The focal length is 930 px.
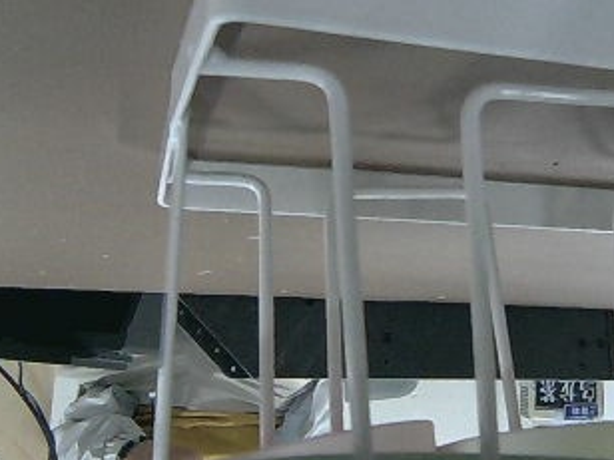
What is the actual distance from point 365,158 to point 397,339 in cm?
33.0

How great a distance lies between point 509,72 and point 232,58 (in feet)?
0.20

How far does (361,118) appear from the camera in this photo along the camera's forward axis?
0.738ft

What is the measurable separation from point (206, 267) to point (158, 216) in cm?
11.9

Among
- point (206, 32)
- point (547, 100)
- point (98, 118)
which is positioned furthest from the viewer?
point (98, 118)

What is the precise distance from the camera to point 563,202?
0.28 metres

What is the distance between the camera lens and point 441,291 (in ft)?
1.75

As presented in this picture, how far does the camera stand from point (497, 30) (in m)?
0.15

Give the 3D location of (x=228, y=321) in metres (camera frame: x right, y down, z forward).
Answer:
(-0.045, 0.053, 0.558)

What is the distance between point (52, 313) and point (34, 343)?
0.063ft

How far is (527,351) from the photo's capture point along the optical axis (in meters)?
0.60

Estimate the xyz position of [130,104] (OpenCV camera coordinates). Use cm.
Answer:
(-4.1, -2.9, 22.1)

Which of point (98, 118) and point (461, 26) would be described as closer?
point (461, 26)

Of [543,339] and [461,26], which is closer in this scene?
[461,26]

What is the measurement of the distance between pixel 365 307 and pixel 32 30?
1.354ft

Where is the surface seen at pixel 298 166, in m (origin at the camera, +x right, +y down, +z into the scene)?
(-0.003, -0.018, 0.270)

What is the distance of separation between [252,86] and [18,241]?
215mm

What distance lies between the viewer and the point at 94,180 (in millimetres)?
291

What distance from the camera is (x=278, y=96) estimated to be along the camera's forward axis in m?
0.21

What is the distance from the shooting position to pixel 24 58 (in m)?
0.20

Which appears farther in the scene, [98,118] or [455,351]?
[455,351]

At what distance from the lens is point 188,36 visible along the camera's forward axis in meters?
0.17

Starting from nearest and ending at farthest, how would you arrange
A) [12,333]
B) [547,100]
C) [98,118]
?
[547,100]
[98,118]
[12,333]
